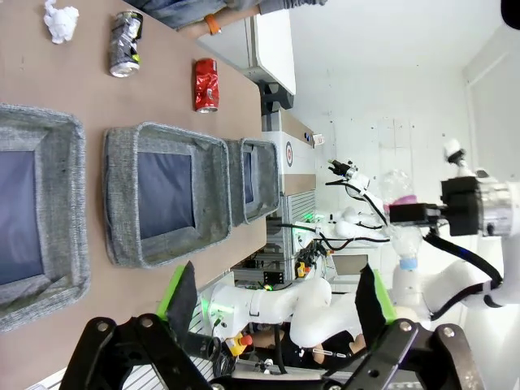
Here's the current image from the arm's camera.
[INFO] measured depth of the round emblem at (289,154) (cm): 211.1
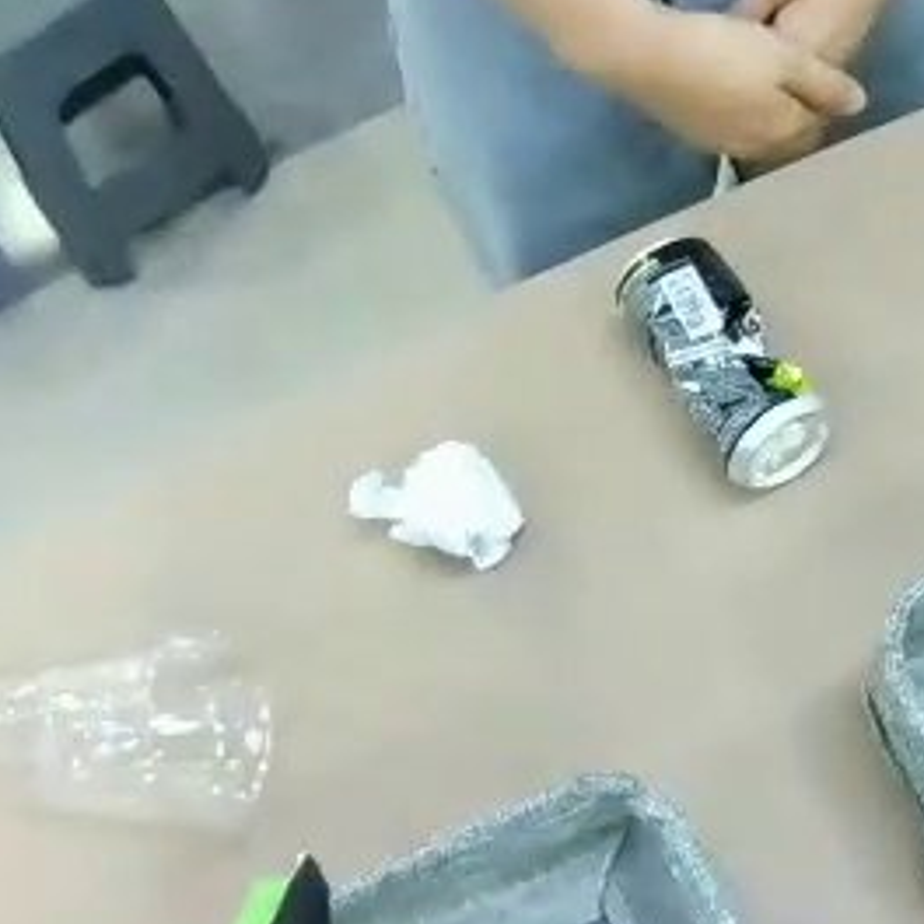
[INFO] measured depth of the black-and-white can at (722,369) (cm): 53.3
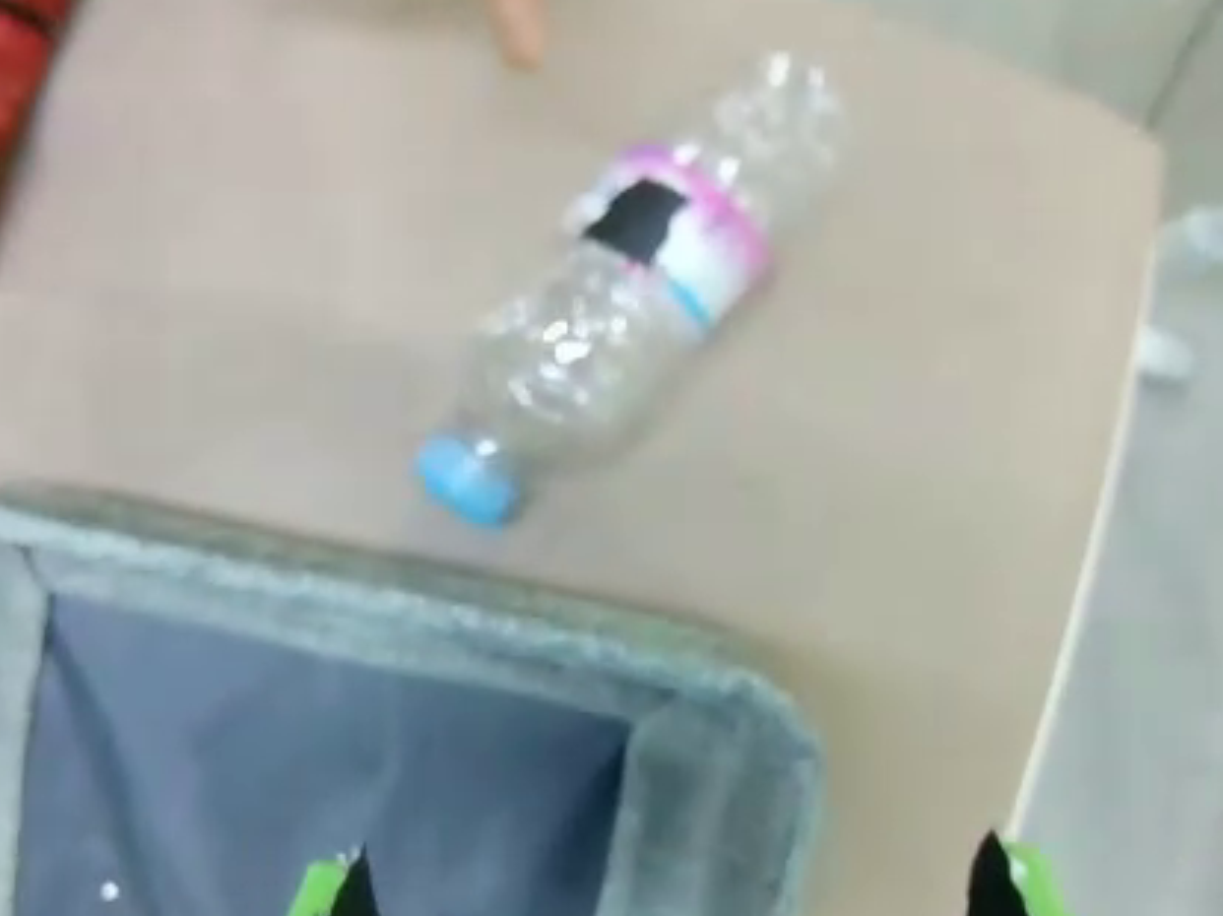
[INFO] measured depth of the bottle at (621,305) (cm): 30.1
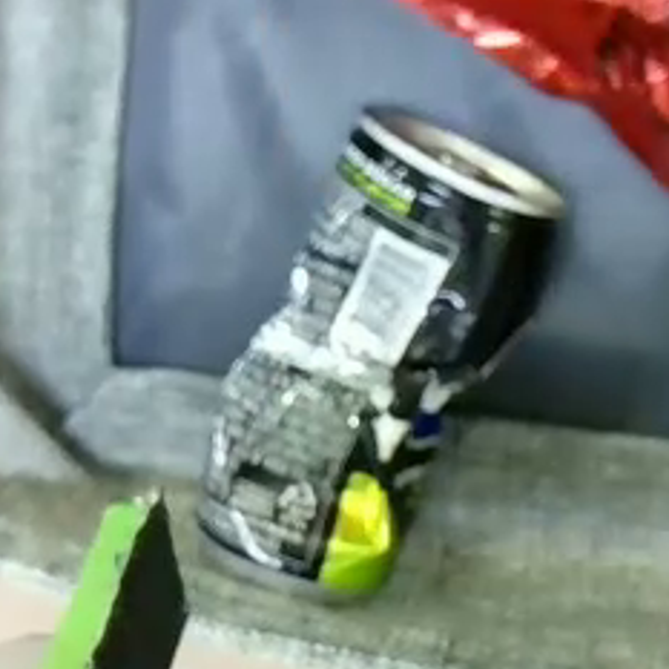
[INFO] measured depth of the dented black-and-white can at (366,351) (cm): 22.8
